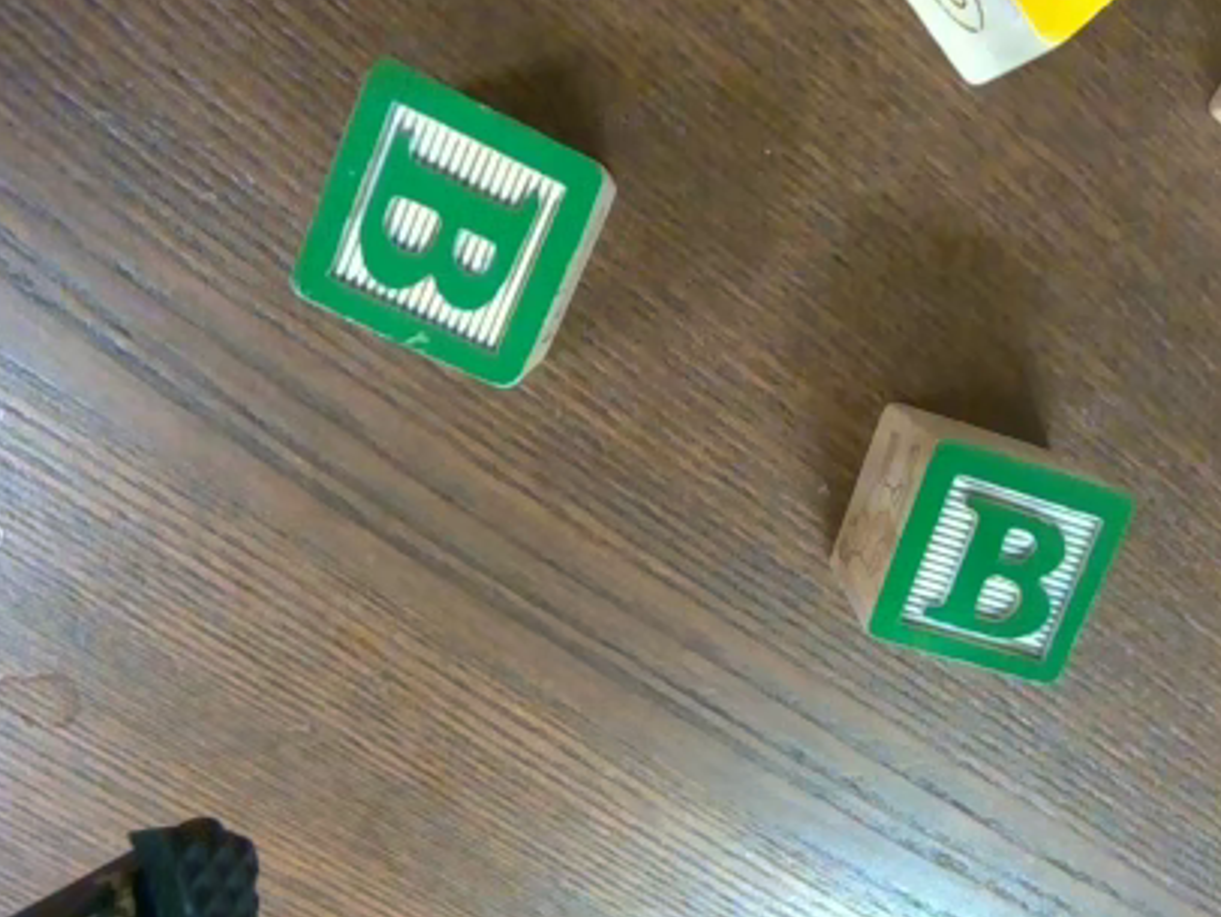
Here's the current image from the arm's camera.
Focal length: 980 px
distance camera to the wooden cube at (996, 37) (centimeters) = 13.0
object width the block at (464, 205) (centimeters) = 3.2
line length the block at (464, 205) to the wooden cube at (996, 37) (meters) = 0.074
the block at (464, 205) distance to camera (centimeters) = 12.0
